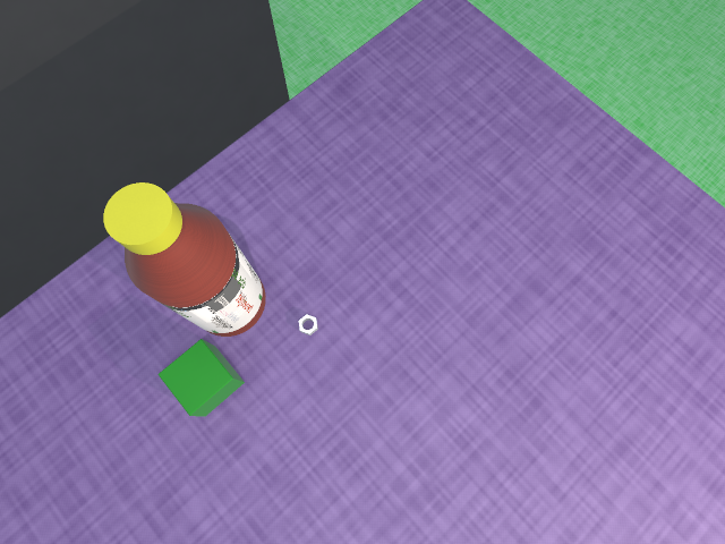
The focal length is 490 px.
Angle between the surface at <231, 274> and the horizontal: 90 deg
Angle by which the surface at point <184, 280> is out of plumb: 25 deg
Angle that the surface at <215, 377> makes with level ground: 0 deg
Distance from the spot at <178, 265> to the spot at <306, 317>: 0.13 metres
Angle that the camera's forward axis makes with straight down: 17 deg
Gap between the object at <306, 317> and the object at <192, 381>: 0.05 metres
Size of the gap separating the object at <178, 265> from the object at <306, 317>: 0.03 metres
